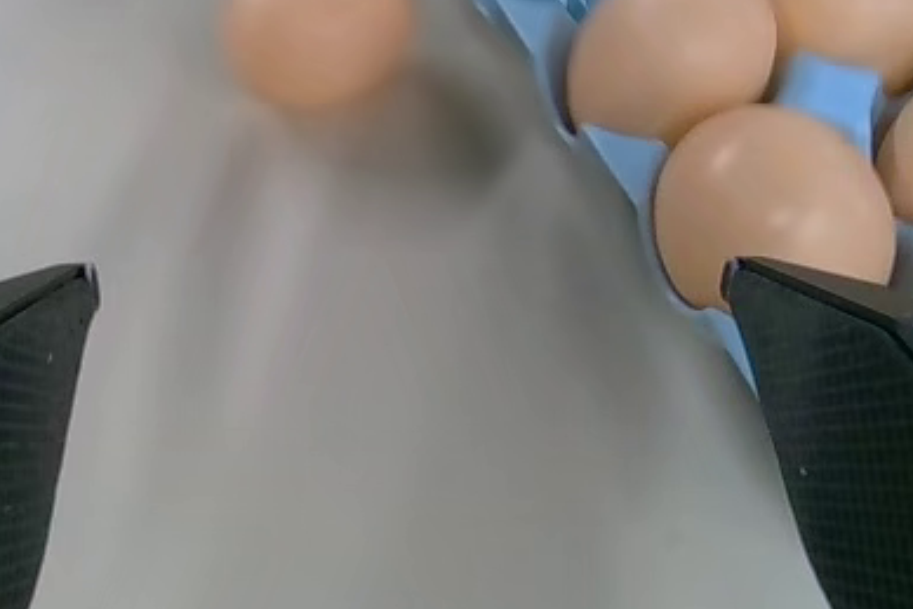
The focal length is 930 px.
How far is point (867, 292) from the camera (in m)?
0.084
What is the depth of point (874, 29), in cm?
19.9
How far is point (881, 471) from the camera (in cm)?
7.3
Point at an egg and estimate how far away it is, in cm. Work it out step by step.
Position in the image: (763, 179)
Opposite edges: (654, 218), (877, 183)
Apparent size = sqrt((877 - 654)^2 + (218 - 183)^2) = 226 px
Real size: about 4.0 cm
Depth = focal length * real size / apparent size = 930 * 4.0 / 226 = 16.5 cm
